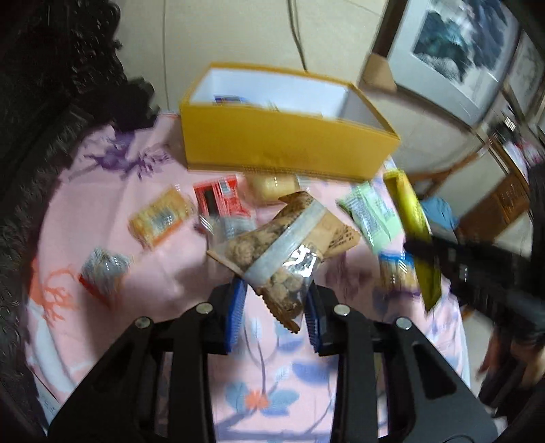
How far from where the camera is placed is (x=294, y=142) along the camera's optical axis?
27.4 cm

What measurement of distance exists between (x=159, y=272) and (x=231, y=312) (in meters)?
0.183

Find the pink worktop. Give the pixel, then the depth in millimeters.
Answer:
(102,191), 259 millimeters

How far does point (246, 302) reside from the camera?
0.218m

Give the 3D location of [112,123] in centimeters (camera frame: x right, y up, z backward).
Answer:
(-36.4, 21.2, -34.0)

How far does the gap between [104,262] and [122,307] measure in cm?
5.6

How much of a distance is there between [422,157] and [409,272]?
0.720 metres

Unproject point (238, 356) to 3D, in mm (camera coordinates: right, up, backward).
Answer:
(-35, -146, -181)

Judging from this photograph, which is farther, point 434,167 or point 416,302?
point 434,167

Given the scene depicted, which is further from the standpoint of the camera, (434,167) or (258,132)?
(434,167)

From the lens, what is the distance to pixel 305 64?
385mm

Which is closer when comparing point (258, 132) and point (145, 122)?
point (258, 132)

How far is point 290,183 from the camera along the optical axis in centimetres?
26.7

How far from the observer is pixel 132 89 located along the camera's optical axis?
0.919ft

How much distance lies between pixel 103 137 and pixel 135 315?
1.271 ft

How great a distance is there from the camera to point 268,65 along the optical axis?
37.8 centimetres

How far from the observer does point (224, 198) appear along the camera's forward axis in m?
0.262

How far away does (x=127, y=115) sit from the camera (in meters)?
0.321
